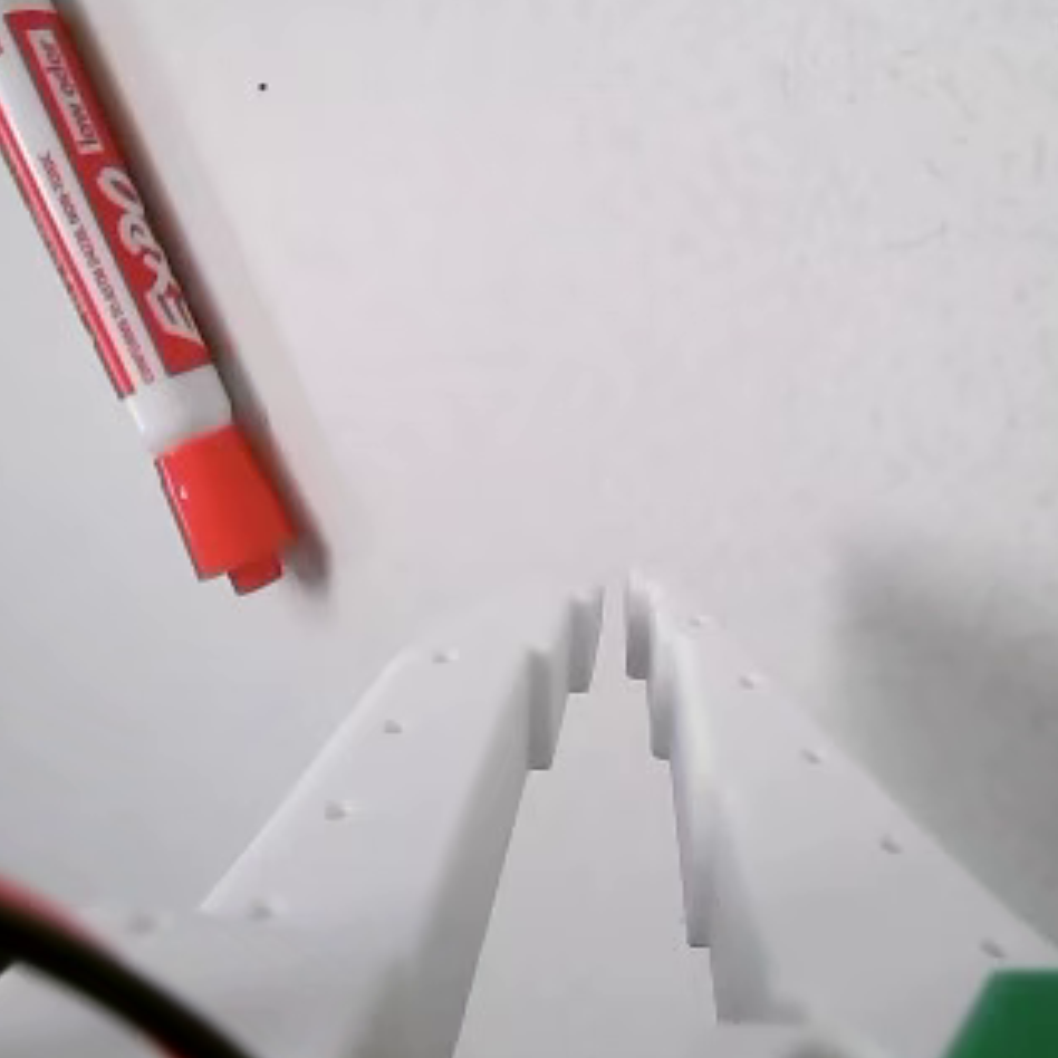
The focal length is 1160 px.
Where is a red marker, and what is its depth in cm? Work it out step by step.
Location: (18, 55)
Edges: (63, 270), (151, 229)
Span in the image = √((151 − 63)² + (270 − 229)²) = 97 px
True span ≈ 1.6 cm
Distance = focal length × true span / span in the image = 1160 × 1.6 / 97 = 19.1 cm
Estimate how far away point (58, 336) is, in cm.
24.2
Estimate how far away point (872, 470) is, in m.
0.133
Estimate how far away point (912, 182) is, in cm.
11.9
